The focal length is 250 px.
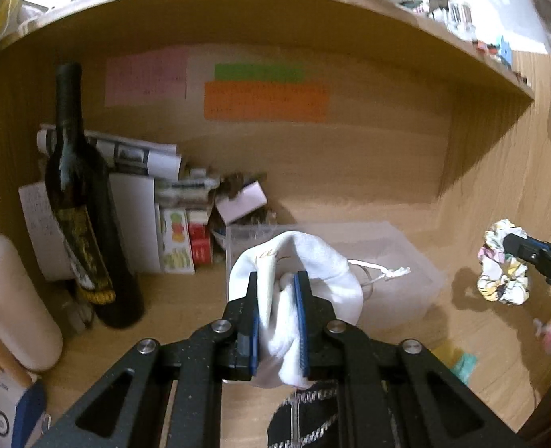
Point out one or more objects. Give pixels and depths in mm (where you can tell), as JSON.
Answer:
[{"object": "white drawstring pouch", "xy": [331, 277], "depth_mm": 127}, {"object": "clear bin", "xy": [400, 262]}]

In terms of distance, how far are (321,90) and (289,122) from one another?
0.261 ft

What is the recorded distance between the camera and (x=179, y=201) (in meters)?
0.293

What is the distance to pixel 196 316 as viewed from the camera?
283 mm

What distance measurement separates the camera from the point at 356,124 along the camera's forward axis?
0.404 metres

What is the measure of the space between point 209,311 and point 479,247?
1.700 feet

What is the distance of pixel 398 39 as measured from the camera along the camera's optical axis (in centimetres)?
19.8

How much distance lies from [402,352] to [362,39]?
330 mm

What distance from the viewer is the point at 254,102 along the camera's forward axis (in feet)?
1.177

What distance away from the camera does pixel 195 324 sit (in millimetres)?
271

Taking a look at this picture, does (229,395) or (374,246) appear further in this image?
(374,246)

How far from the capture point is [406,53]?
250 mm

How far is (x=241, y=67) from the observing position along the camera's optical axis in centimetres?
32.6

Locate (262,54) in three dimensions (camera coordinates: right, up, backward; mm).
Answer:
(-21, 265, -320)

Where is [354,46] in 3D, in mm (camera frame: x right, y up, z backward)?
(114, 256, -276)

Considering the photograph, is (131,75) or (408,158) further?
(408,158)

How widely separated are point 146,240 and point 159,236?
19mm

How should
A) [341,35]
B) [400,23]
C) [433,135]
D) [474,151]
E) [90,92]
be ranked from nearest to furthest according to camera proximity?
1. [400,23]
2. [341,35]
3. [90,92]
4. [474,151]
5. [433,135]
